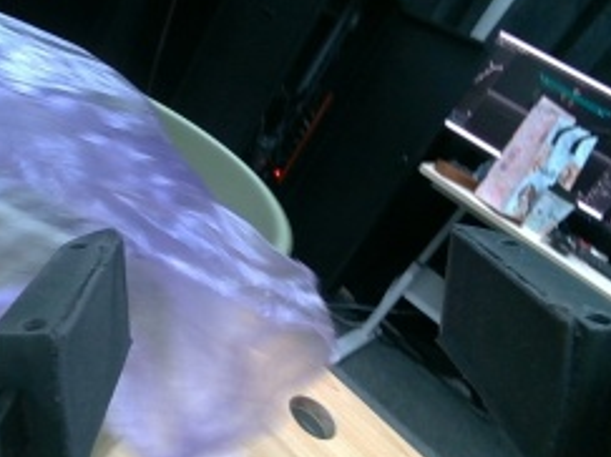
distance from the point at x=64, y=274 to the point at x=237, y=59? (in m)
1.697

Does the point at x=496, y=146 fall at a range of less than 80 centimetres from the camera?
no

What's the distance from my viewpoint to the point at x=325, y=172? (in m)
2.103

